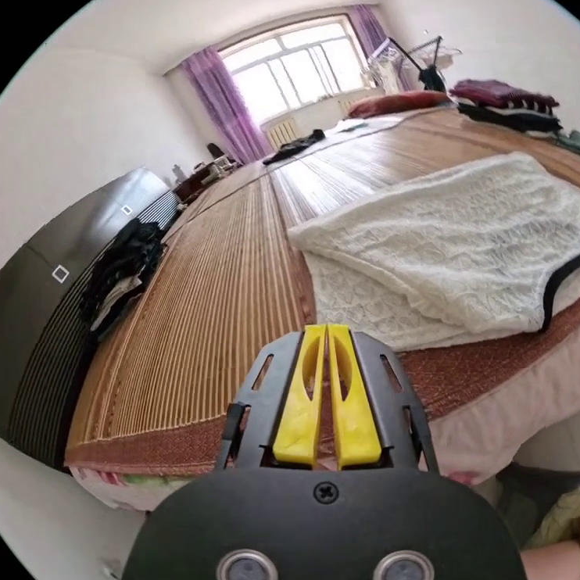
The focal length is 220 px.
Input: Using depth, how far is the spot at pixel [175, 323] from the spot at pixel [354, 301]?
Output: Around 51.4 centimeters.
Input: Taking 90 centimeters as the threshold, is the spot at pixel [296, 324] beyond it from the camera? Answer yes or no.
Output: No.
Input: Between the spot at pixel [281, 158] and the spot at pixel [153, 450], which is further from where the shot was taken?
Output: The spot at pixel [281, 158].
